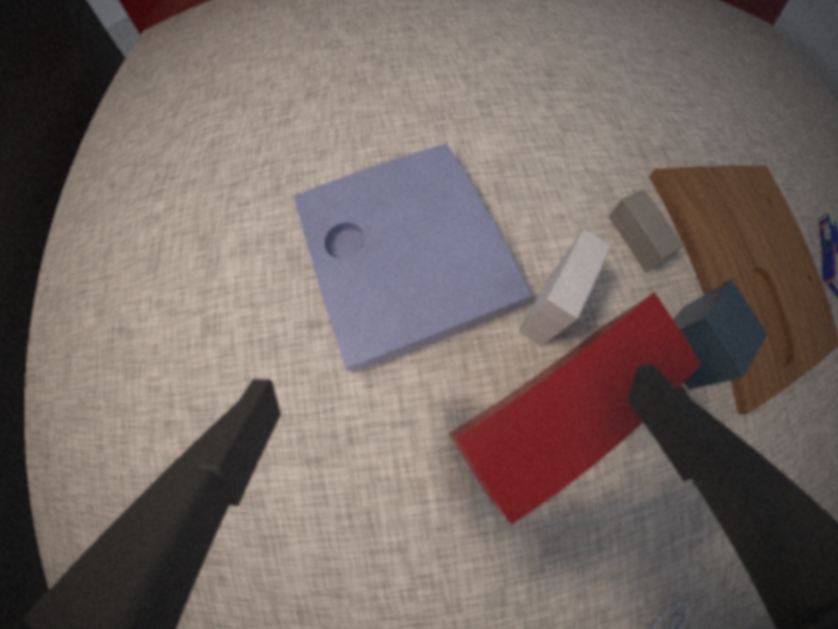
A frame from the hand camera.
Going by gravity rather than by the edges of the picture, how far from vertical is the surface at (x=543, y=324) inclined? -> 0 degrees
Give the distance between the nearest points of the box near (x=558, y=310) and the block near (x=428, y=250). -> 5 millimeters
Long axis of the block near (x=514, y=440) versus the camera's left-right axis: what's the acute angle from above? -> 31 degrees
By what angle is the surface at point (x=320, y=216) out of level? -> 0 degrees
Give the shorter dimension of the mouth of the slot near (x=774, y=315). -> 38 millimeters
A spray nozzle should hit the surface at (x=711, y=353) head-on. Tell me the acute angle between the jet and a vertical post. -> 90 degrees
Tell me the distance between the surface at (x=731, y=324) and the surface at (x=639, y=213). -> 102 millimeters
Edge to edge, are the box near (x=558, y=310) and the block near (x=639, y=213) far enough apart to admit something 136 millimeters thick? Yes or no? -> no
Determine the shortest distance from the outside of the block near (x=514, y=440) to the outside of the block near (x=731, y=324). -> 30 millimeters
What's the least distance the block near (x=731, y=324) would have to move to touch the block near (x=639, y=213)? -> 37 millimeters
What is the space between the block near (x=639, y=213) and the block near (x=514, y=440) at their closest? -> 59 millimeters
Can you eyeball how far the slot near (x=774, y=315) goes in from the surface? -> 9 millimeters
